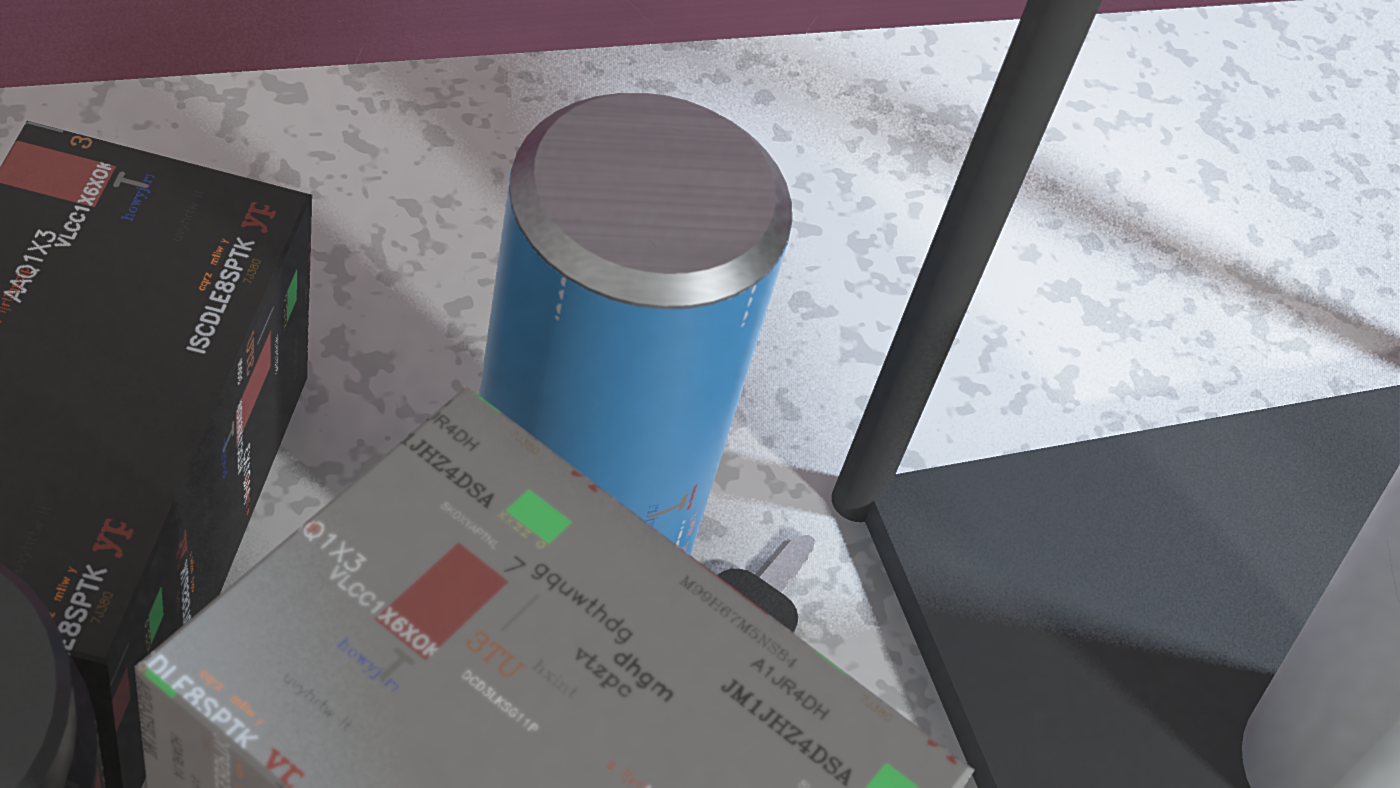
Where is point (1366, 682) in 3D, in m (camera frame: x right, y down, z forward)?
(0.134, 0.058, 0.403)

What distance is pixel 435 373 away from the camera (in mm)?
501

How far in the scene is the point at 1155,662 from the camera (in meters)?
0.475

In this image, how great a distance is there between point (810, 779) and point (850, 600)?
8.51 inches

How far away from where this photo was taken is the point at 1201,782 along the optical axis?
1.500 feet

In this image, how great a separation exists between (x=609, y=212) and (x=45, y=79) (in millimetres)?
377

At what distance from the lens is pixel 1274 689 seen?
0.447 meters

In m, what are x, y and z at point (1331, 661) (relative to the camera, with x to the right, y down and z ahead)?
(0.130, 0.055, 0.414)

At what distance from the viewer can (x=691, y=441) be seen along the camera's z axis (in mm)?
397

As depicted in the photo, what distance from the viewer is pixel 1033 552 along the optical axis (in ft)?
1.601

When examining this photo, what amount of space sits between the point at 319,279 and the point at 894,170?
167 millimetres

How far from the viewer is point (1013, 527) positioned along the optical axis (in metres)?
0.491

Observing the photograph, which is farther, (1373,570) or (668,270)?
(1373,570)

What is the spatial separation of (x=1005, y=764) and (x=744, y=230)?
0.154 metres

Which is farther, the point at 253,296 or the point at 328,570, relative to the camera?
the point at 253,296

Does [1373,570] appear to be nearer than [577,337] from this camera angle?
No

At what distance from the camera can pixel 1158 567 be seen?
0.492 metres
